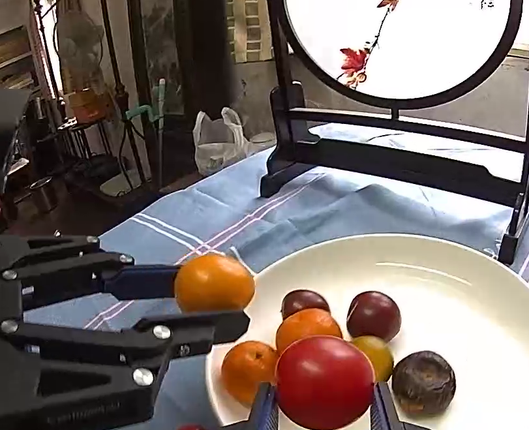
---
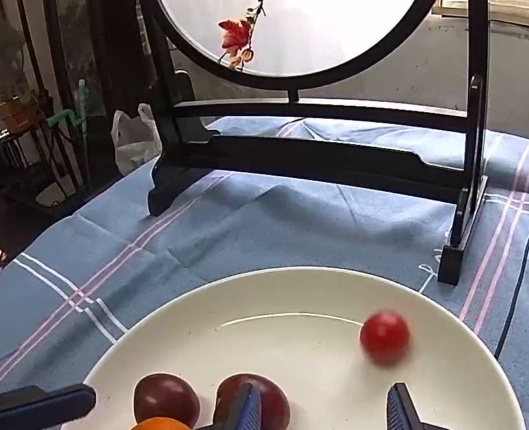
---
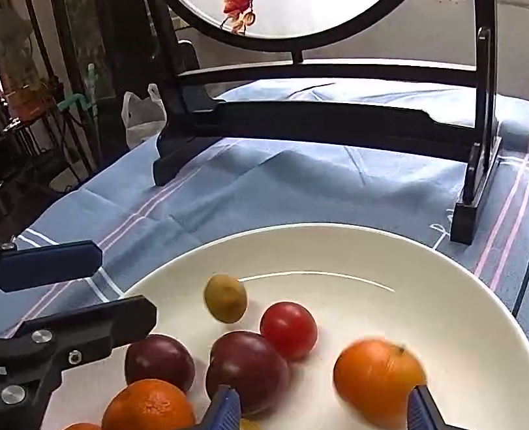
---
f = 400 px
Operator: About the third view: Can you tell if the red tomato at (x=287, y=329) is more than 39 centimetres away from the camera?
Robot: Nope.
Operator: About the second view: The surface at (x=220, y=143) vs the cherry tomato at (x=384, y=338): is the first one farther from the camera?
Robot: Yep.
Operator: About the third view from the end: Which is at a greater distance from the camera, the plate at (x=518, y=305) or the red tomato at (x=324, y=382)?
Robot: The plate.
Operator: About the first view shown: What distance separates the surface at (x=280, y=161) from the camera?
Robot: 58.9 centimetres.
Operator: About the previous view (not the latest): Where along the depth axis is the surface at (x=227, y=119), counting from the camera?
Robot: 66.0 centimetres.
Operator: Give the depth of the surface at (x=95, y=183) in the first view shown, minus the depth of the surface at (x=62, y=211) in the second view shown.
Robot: 83.0 centimetres.
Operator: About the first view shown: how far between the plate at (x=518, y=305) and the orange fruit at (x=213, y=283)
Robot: 23.5 centimetres.
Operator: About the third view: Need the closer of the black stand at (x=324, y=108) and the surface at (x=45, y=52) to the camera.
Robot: The black stand at (x=324, y=108).
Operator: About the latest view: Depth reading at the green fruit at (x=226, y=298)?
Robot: 22.3 centimetres.
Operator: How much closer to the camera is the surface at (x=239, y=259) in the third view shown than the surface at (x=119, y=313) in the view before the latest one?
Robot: 5.5 centimetres.
